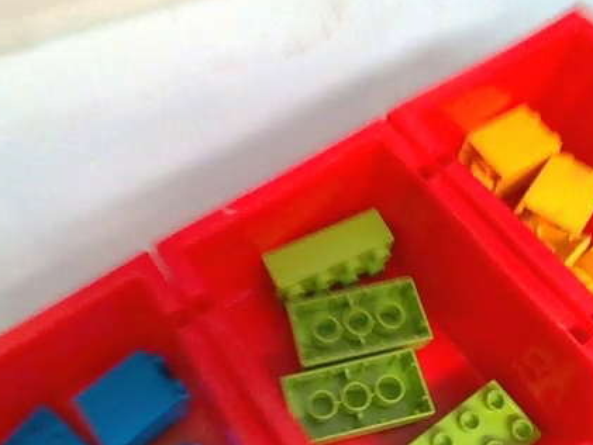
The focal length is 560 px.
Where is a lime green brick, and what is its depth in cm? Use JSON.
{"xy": [378, 393], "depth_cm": 25.0}
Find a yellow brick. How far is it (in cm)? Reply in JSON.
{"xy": [565, 193], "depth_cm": 27.8}
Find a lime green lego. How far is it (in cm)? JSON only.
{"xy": [471, 444], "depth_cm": 24.5}
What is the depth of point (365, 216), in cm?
27.3
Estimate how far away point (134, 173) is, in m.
0.334
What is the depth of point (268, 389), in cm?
20.2
